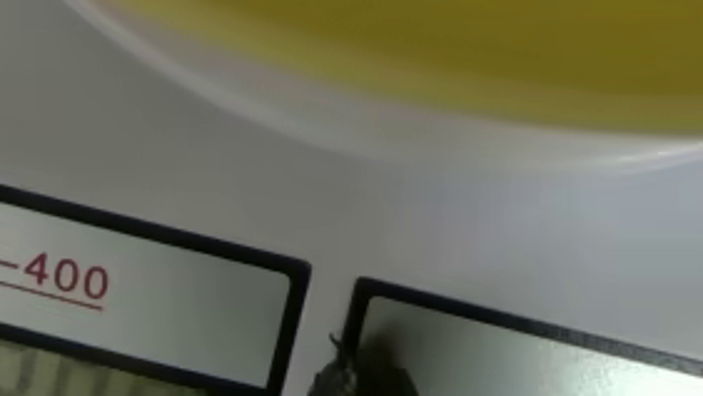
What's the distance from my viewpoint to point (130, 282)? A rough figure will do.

About 10 centimeters.

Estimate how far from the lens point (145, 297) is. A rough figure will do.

About 10 centimeters.

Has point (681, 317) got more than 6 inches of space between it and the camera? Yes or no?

No.

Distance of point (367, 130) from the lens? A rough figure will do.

About 9 centimeters.

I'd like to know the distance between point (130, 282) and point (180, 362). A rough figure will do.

About 1 centimeter.

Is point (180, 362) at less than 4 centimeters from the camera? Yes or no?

No.

